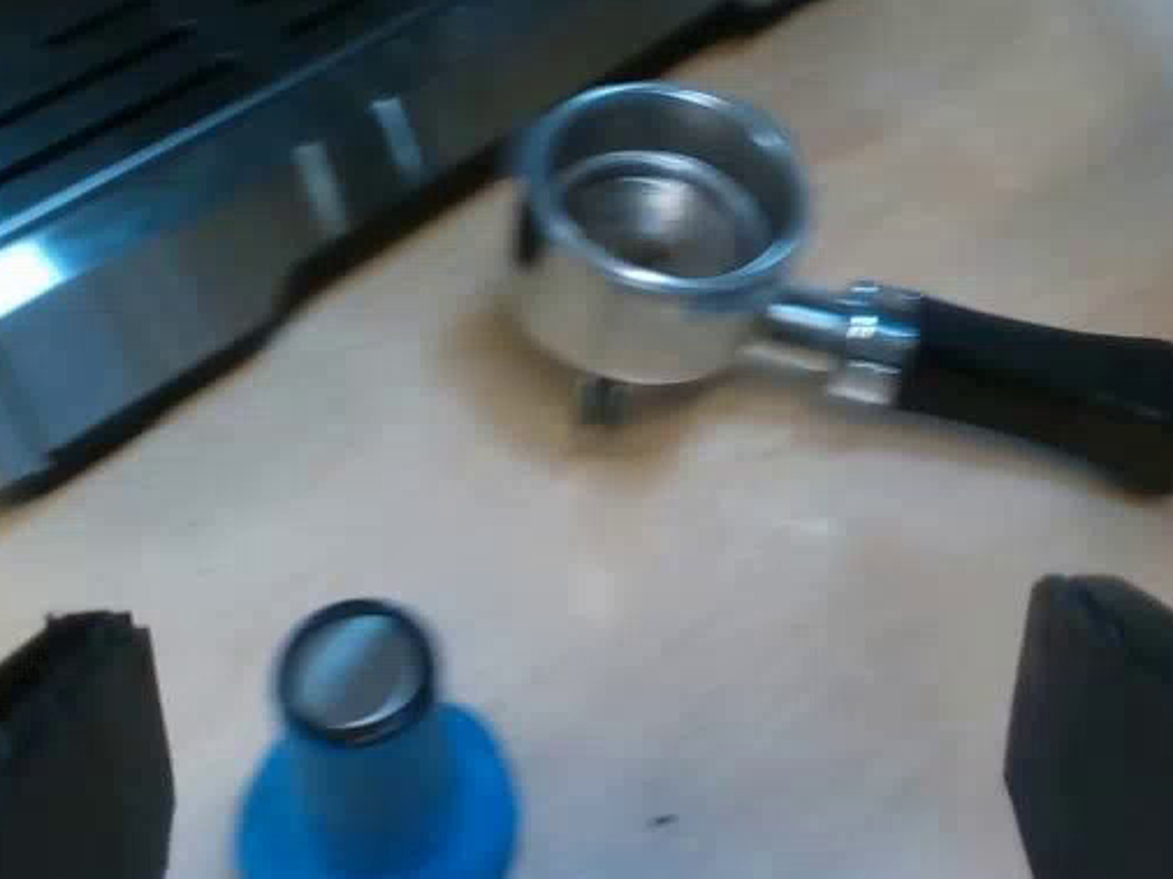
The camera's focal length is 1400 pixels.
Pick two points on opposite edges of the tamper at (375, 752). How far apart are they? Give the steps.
True size ~ 4.3 cm
Endpoints: (267, 752), (501, 752)
Size in the image = 501 - 267 = 234 px
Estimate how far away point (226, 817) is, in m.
0.264
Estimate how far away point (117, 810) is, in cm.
10.7
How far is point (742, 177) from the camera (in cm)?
30.2
